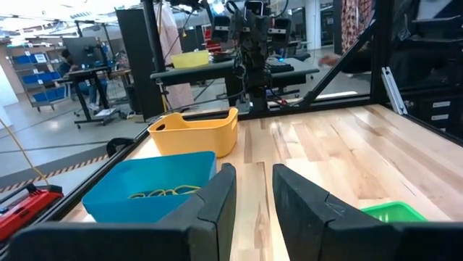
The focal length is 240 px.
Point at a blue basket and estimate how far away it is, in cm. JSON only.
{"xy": [145, 175], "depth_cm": 43.7}
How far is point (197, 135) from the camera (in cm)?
50.7
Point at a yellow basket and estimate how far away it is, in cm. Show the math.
Location: (181, 136)
Edges: (152, 139), (237, 131)
Apparent size = √((237 - 152)² + (139 - 131)²) = 85 px
True size ≈ 19.2 cm
Depth = focal length × true size / apparent size = 240 × 19.2 / 85 = 54.2 cm
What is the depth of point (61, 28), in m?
4.565
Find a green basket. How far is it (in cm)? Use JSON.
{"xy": [394, 211], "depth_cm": 24.5}
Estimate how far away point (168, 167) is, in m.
0.431
